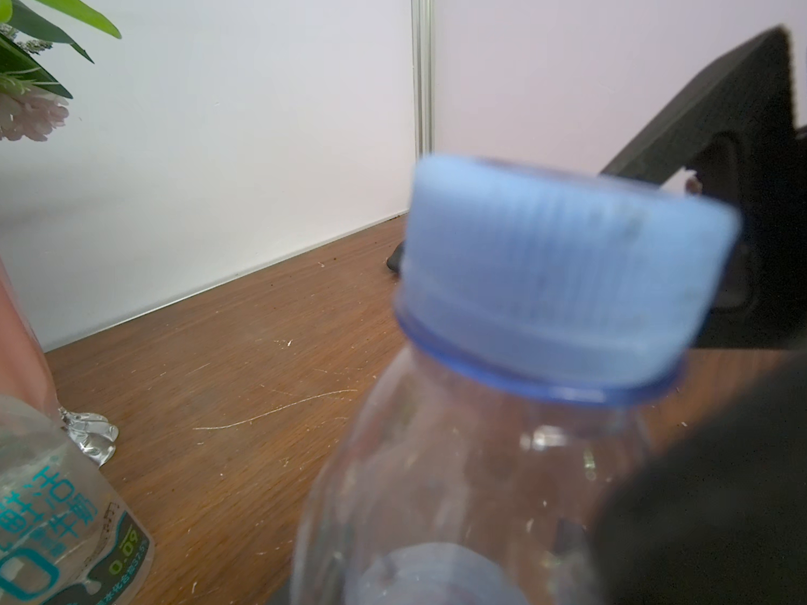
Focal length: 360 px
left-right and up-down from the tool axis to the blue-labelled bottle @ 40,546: left 192mm; down 75mm
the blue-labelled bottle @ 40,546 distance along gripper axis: 46mm
